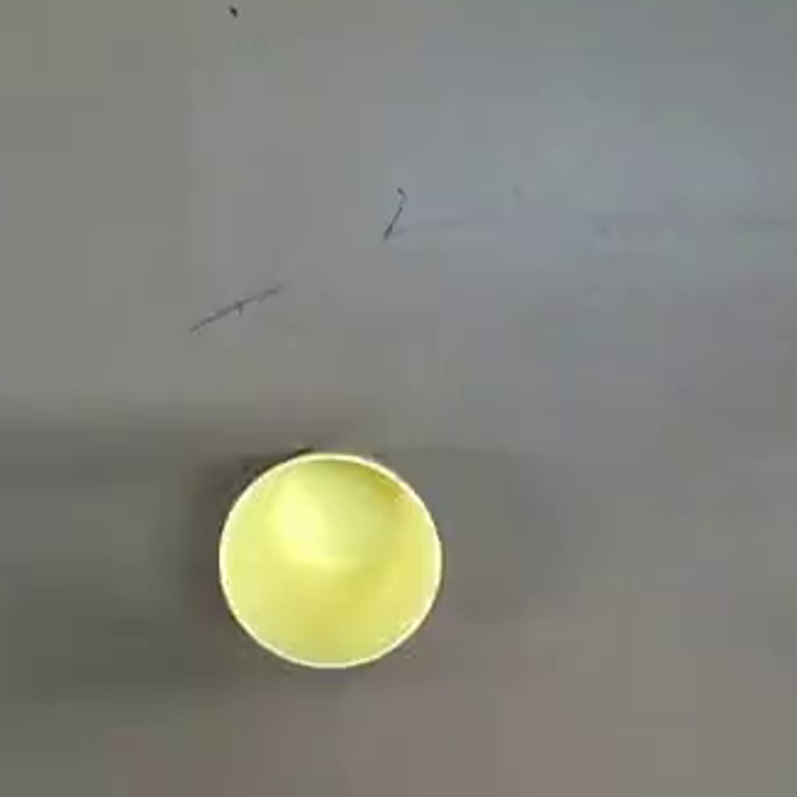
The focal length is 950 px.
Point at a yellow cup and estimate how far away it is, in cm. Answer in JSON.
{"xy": [330, 559], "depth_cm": 38.2}
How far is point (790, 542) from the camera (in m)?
0.42
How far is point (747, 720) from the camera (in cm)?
43.4
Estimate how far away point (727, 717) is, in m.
0.43
